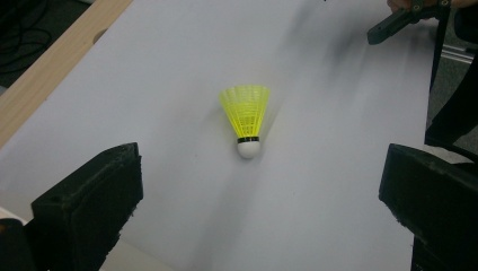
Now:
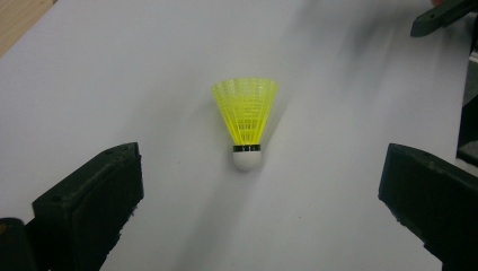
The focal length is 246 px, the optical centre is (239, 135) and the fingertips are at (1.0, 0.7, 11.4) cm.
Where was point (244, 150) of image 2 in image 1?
[246, 141]
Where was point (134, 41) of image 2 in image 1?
[156, 64]
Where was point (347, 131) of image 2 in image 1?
[332, 127]
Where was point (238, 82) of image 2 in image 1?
[237, 89]
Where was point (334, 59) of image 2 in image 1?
[318, 68]
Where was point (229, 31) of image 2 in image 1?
[231, 50]
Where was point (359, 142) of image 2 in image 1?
[342, 137]
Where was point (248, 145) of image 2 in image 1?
[249, 137]
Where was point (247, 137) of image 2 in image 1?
[247, 130]
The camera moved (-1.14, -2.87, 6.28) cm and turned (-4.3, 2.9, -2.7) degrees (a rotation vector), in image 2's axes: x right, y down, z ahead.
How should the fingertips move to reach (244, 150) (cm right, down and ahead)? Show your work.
Match in image 1: (246, 141)
Lens distortion: small
With the camera's turn undone = (246, 141) rotated by (4.3, -2.9, 2.7) degrees = (234, 123)
Disparity in y = 123 - 150 = -27 px
Pixels from centre = 123 - 135 = -12 px
Depth = (focal length * move down - pixels from centre * move ahead) / disparity = (246 * (-2.87) - (-12) * 6.28) / (-27) = (-706.02 - (-75.36)) / (-27) = -630.66 / (-27) = 23.4 cm
Right of the camera = (x - centre x) * depth / focal length = (244 - 239) * 23.4 / 246 = 0.5 cm
Down from the camera = (y - centre y) * depth / focal length = (150 - 135) * 23.4 / 246 = 1.4 cm
From the fingertips = (right, down, depth) - fingertips = (0.5, 1.4, 23.4) - (1.0, 0.7, 11.4) = (-0.5, 0.7, 12.0) cm
If I closed now, would that point be between the fingertips? no
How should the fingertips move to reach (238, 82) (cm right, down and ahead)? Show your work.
Match in image 1: (237, 89)
Lens distortion: small
With the camera's turn undone = (237, 89) rotated by (4.3, -2.9, 2.7) degrees = (227, 69)
Disparity in y = 69 - 82 = -13 px
Pixels from centre = 69 - 135 = -66 px
Depth = (focal length * move down - pixels from centre * move ahead) / disparity = (246 * (-2.87) - (-66) * 6.28) / (-13) = (-706.02 - (-414.48)) / (-13) = -291.54 / (-13) = 22.4 cm
Right of the camera = (x - centre x) * depth / focal length = (238 - 239) * 22.4 / 246 = -0.1 cm
Down from the camera = (y - centre y) * depth / focal length = (82 - 135) * 22.4 / 246 = -4.8 cm
From the fingertips = (right, down, depth) - fingertips = (-0.1, -4.8, 22.4) - (1.0, 0.7, 11.4) = (-1.1, -5.5, 11.0) cm
If I closed now, would that point be between the fingertips? no
